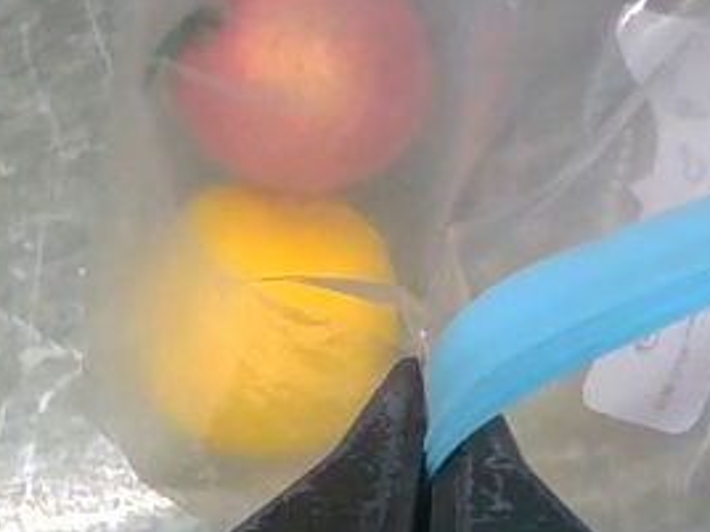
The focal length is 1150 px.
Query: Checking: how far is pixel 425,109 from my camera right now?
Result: Pixel 425,109 sits about 38.9cm away.
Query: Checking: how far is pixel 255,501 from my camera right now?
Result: Pixel 255,501 sits about 41.0cm away.
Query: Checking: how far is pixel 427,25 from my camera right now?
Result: Pixel 427,25 sits about 38.7cm away.
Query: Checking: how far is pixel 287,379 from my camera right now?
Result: Pixel 287,379 sits about 39.2cm away.
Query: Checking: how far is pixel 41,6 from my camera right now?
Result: Pixel 41,6 sits about 37.8cm away.
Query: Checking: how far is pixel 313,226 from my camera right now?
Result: Pixel 313,226 sits about 38.9cm away.
